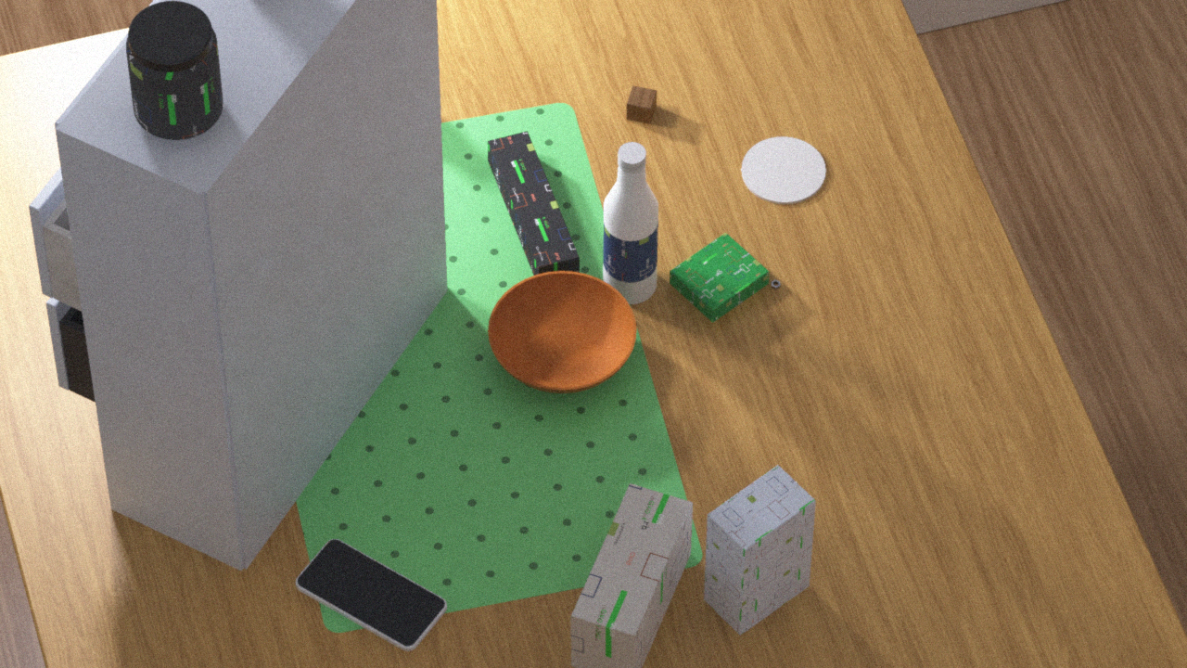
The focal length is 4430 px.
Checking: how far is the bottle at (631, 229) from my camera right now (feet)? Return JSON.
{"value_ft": 16}
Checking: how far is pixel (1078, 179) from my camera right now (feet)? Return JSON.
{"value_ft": 20}
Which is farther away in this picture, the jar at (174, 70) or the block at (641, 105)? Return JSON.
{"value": "block"}
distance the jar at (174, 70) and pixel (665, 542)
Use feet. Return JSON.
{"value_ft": 3}
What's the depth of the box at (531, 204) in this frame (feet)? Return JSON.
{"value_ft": 16}
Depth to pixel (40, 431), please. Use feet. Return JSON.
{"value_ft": 16}
